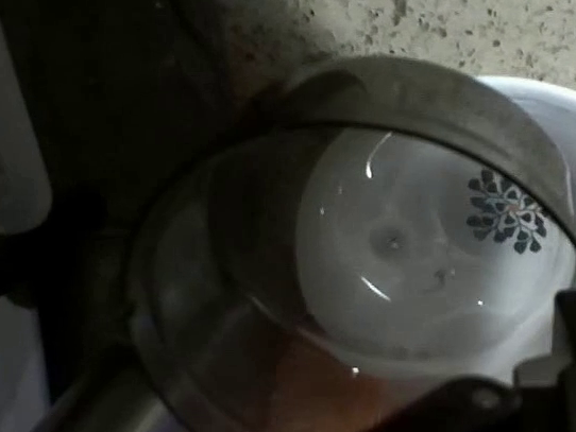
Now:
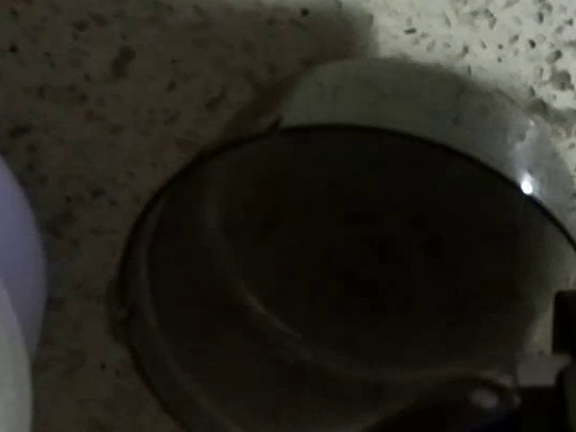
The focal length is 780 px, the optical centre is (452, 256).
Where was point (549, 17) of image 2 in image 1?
out of view
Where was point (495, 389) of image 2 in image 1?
on the gripper
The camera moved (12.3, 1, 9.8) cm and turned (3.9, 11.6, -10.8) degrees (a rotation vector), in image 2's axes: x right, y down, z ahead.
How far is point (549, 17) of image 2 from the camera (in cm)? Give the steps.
In image 1: out of view, so can't triangulate
Estimated depth ≈ 19.5 cm
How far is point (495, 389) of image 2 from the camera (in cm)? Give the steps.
In image 1: it moves with the camera, so can't triangulate
Estimated depth ≈ 12.3 cm
